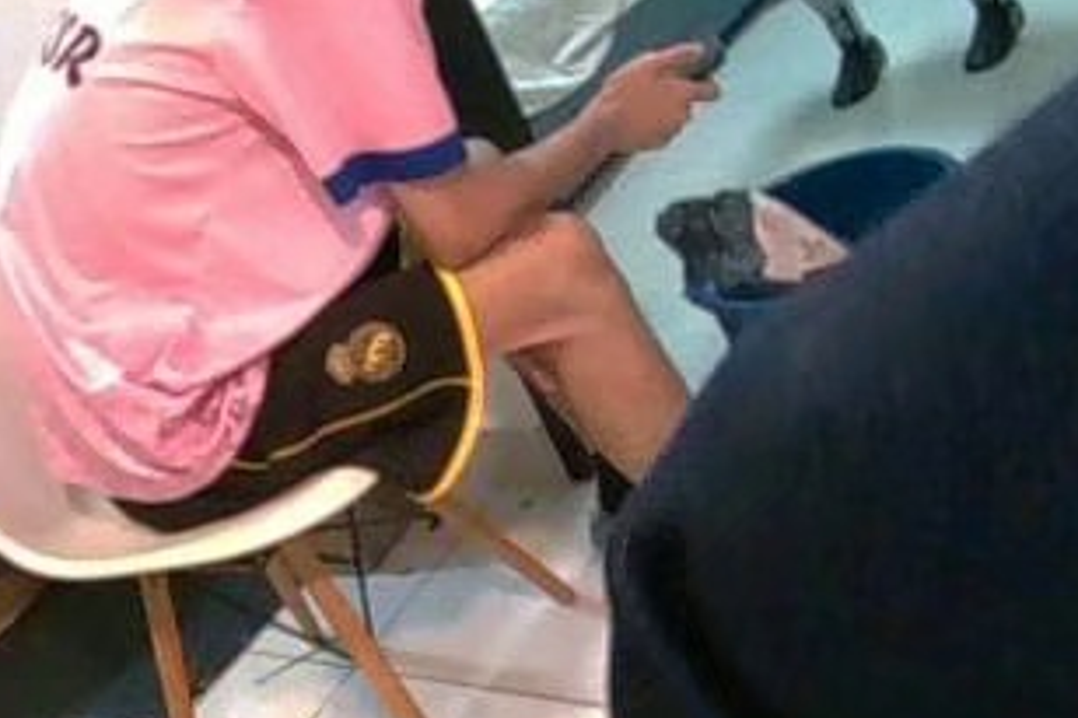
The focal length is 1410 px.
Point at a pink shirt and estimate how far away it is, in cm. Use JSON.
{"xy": [229, 99], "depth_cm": 106.7}
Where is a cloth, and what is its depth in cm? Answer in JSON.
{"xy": [1062, 530], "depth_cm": 7.3}
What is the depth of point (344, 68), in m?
1.061
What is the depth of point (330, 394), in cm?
112.1
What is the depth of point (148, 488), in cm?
117.9
